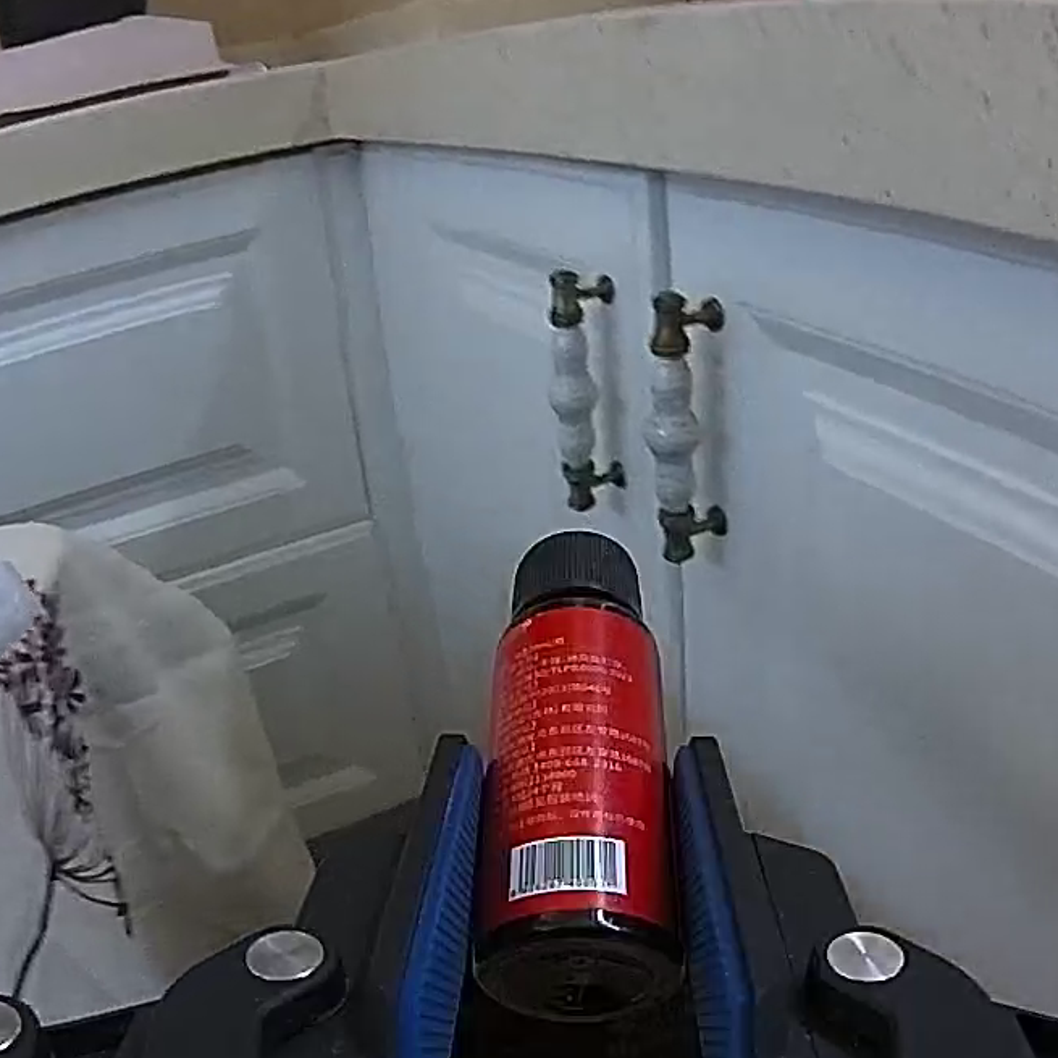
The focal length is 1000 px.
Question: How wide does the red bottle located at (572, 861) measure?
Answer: I'd estimate 2.1 cm.

